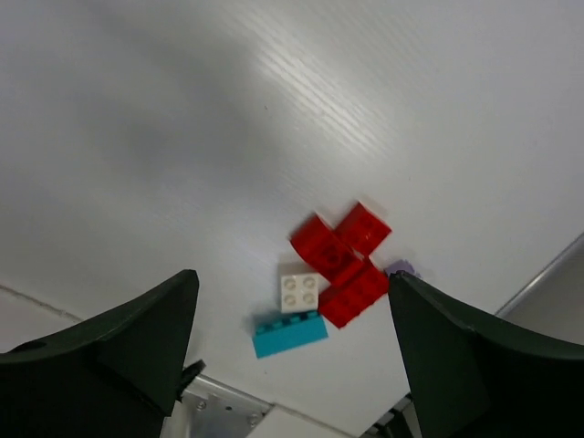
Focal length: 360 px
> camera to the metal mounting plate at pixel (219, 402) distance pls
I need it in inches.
Maybe 13.7 inches.
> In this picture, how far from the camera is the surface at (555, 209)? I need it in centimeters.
Looks like 32.8 centimeters.
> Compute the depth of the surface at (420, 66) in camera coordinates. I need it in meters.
Somewhere near 0.257 meters.
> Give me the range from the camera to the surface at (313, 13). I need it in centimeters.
Depth: 23.2 centimeters.
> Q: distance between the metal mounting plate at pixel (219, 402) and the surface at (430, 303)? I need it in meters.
Straight line: 0.312 meters.
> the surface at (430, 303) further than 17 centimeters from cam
nope
